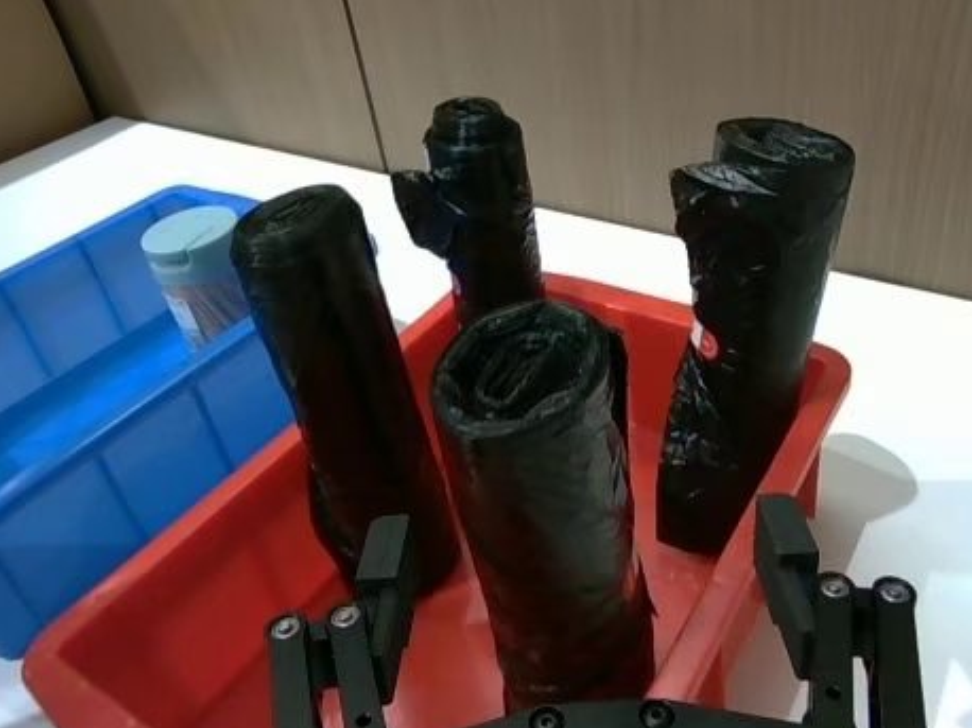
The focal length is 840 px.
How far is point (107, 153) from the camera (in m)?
0.77
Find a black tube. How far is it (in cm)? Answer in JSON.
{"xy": [542, 491], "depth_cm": 18.0}
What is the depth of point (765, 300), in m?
0.28
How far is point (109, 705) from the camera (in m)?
0.23
